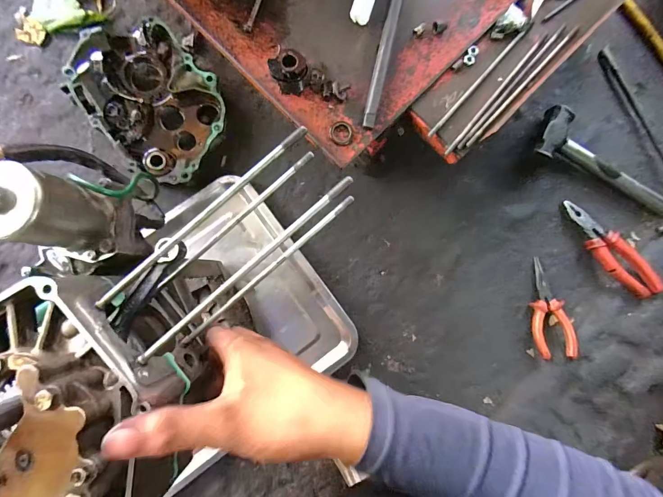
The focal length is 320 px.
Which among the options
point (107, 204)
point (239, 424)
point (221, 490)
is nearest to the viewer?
point (239, 424)

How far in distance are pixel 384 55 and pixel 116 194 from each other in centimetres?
31.2

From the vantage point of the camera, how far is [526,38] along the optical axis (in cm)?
39.9

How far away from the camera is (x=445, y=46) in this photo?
0.387 m

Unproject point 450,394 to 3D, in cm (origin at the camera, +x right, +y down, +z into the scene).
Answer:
(18.7, 23.1, 51.2)

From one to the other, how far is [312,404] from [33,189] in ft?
0.702

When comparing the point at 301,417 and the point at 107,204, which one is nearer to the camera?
the point at 301,417

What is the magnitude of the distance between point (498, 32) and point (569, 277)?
38.7cm

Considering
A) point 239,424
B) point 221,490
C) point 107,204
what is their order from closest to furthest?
point 239,424 → point 107,204 → point 221,490

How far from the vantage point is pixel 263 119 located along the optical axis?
534 mm

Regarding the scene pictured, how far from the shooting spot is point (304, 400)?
0.645 feet

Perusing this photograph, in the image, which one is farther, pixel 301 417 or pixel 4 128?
pixel 4 128

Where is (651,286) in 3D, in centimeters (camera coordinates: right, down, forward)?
(50.1, 5.9, 50.6)

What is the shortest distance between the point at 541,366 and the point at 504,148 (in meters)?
0.351

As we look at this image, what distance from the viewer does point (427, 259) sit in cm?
54.2

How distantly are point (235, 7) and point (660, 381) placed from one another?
0.807 metres

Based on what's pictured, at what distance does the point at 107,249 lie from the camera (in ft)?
0.803

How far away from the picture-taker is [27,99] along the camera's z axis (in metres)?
0.516

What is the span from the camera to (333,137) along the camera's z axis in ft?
1.211

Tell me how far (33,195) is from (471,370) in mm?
568

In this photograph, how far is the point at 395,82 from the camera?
383 mm

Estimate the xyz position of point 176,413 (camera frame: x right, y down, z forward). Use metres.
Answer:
(-0.085, 0.090, 0.177)
